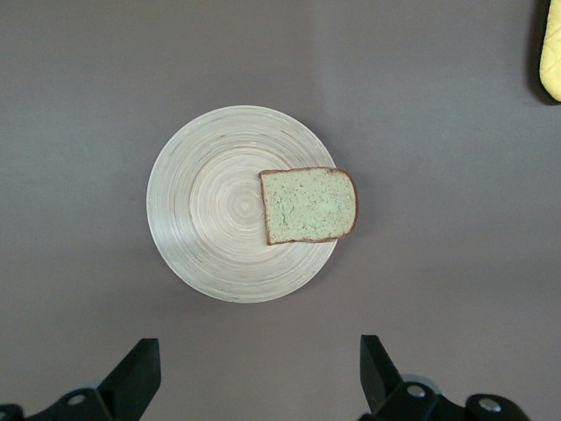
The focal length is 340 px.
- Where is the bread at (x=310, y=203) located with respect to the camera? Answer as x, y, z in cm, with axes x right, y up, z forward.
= 4.0, 1.5, 50.0
